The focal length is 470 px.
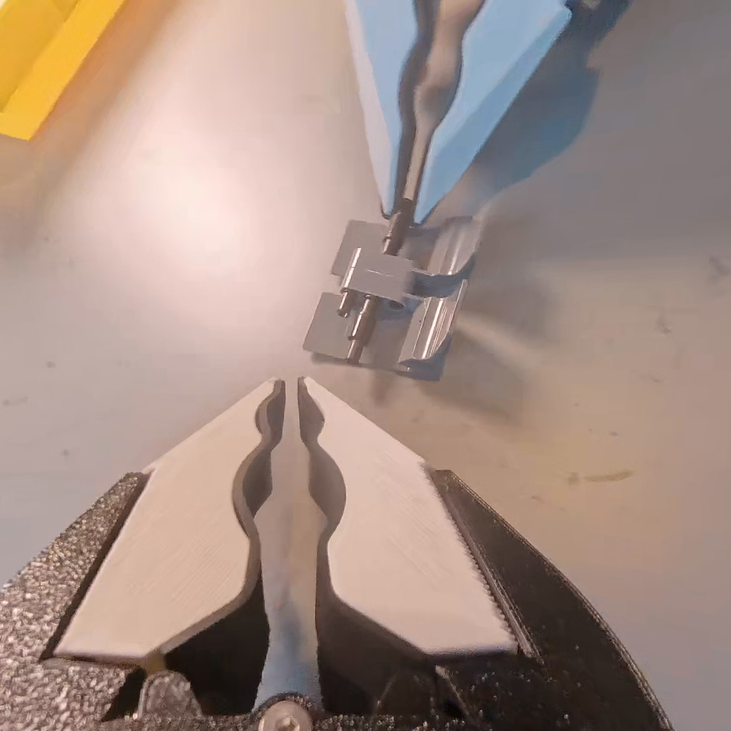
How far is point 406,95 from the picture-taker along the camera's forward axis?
0.17 m

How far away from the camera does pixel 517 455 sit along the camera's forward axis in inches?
5.74

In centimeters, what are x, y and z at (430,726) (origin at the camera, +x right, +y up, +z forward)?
(0.7, -4.1, 4.9)

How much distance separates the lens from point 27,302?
0.712 feet

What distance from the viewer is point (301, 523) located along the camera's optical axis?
14.7cm

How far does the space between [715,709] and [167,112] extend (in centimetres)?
31.1

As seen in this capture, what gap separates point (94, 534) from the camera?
0.236 ft

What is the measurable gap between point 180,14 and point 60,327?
19.4 centimetres

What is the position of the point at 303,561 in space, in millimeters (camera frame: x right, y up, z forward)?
(-21, -64, 142)

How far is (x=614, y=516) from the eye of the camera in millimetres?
134

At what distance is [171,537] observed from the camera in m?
0.07

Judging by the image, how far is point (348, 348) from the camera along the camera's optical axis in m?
0.17

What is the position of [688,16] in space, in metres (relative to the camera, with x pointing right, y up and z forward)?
(0.108, 0.117, 0.201)

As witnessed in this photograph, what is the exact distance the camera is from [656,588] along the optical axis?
12.5 cm
